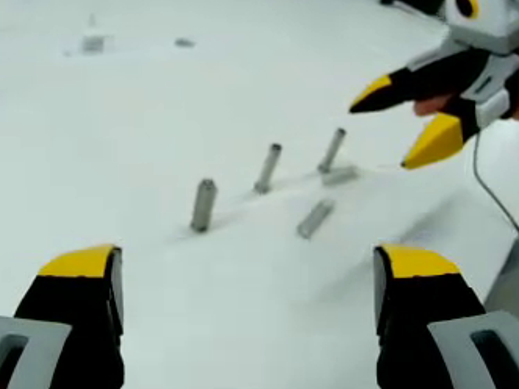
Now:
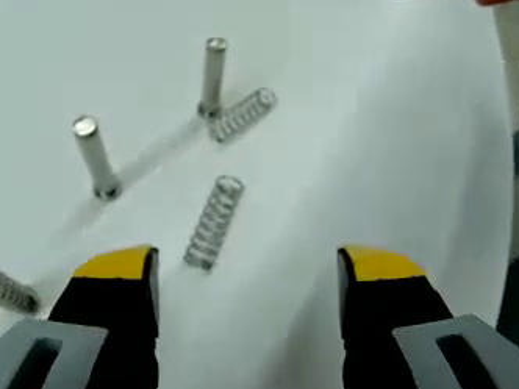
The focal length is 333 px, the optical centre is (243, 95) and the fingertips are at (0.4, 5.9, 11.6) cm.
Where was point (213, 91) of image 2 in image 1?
[329, 158]
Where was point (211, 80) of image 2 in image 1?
[331, 152]
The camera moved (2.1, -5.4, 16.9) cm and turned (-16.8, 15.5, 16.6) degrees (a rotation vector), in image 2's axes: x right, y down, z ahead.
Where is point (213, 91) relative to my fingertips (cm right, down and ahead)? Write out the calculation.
Match in image 1: (329, 158)
Lens distortion: small
Corrected for the turn = (329, 158) rotated by (16.8, -15.5, -16.6) degrees = (237, 46)
Shift in y = 46 − 91 = -45 px
Pixels from centre = 46 − 95 = -49 px
Depth = (focal length × move down − pixels from centre × move ahead) / shift = (333 × (-5.4) − (-49) × 16.9) / (-45) = (-1798.2 − (-828.1)) / (-45) = -970.1 / (-45) = 21.6 cm
Right of the camera = (x − centre x) × depth / focal length = (213 − 243) × 21.6 / 333 = -1.9 cm
Down from the camera = (y − centre y) × depth / focal length = (91 − 95) × 21.6 / 333 = -0.3 cm
From the fingertips = (right, down, depth) − fingertips = (-1.9, -0.3, 21.6) − (0.4, 5.9, 11.6) = (-2.3, -6.2, 10.0) cm
If I closed now, would that point be between the fingertips? no
